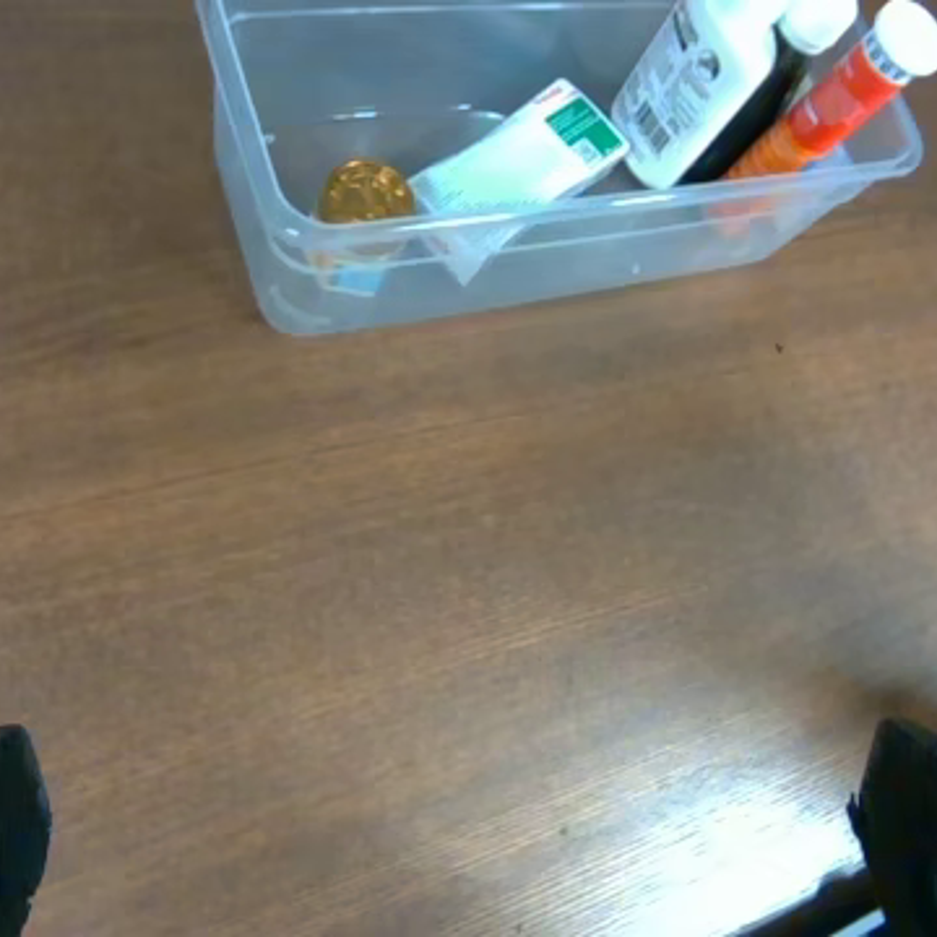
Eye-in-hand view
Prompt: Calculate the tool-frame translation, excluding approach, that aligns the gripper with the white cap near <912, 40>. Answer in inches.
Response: Right 7.5 in / up 3.1 in.

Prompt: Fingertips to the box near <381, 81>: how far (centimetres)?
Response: 38.4 cm.

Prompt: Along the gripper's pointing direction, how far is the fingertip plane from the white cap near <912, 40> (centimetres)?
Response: 32.5 cm.

